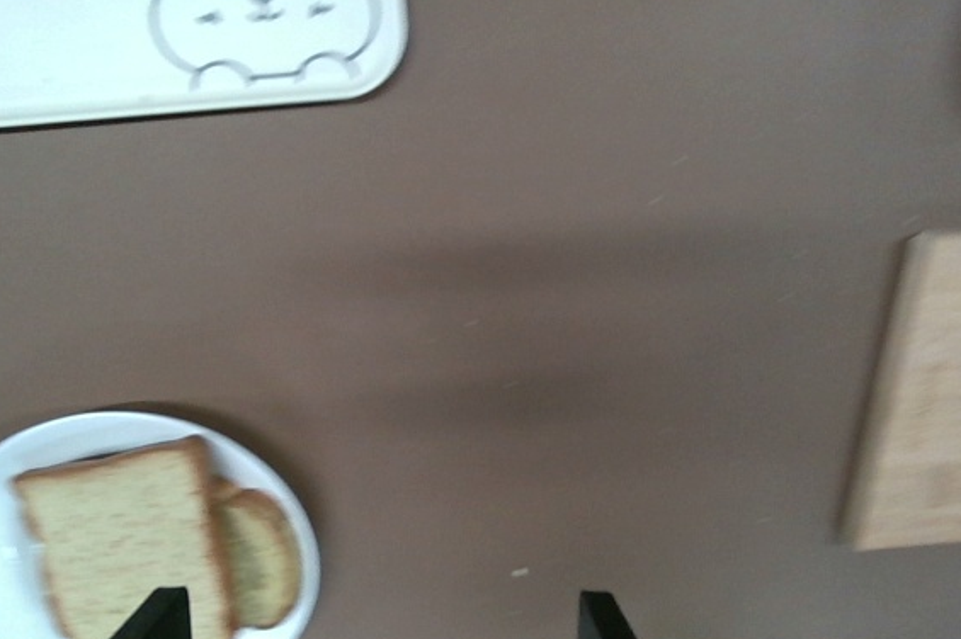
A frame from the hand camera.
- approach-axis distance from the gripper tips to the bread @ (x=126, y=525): 0.203 meters
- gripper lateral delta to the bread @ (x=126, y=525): 0.161 meters left
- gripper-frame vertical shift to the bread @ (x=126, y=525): 0.053 meters down
